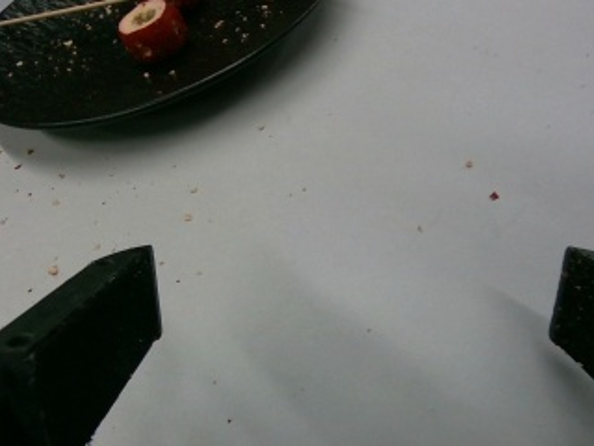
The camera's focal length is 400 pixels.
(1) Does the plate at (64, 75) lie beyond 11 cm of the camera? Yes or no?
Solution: yes
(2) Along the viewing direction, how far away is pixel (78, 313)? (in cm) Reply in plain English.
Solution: From the viewpoint of this photo, pixel (78, 313) is 6 cm away.
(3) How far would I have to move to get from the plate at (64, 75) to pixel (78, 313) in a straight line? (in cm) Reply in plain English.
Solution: distance from the plate at (64, 75) to pixel (78, 313) is roughly 20 cm
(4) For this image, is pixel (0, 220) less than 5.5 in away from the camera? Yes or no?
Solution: no
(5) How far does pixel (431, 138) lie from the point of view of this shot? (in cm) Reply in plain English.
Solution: Seen from the camera, pixel (431, 138) lies at a depth of 15 cm.
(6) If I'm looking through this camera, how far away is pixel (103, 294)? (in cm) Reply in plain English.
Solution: The z-distance from the camera to pixel (103, 294) is 7 cm.
